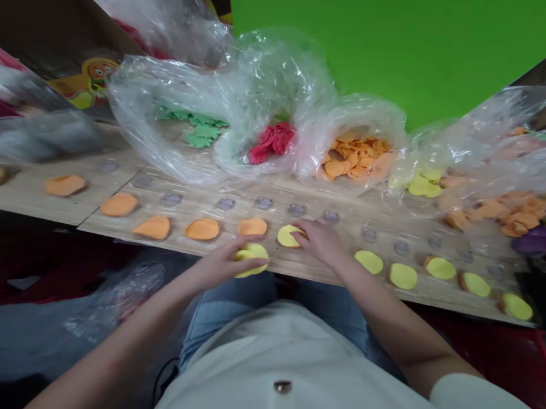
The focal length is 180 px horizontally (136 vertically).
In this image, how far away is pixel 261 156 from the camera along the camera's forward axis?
19.06 inches

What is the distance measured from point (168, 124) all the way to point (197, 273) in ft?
1.75

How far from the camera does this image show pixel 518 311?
1.105 ft

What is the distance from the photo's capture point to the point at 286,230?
0.38 m

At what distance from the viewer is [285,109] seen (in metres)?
0.42

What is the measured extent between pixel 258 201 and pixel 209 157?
0.687 feet

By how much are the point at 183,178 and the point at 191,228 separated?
14.6cm

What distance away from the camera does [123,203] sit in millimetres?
395

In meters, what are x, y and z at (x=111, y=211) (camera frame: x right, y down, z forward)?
(-0.309, 0.019, 0.386)

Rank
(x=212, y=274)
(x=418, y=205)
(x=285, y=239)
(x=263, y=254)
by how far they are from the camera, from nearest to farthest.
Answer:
(x=212, y=274) → (x=263, y=254) → (x=285, y=239) → (x=418, y=205)

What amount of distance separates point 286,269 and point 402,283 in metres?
0.25

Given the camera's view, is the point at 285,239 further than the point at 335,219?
No

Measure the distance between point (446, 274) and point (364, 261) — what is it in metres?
0.20

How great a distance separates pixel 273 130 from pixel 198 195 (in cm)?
29.5

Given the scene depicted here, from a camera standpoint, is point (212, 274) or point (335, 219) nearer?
point (212, 274)

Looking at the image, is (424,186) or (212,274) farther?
(424,186)

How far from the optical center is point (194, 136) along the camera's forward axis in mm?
510

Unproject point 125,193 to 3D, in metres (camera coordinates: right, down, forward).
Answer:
(-0.302, -0.029, 0.410)

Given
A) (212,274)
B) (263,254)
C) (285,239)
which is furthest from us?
(285,239)

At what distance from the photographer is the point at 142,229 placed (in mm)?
378

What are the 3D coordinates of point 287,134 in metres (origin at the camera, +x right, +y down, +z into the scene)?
(0.043, -0.256, 0.492)

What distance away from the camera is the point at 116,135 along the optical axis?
484 millimetres

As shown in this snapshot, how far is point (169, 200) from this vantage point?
0.42 m
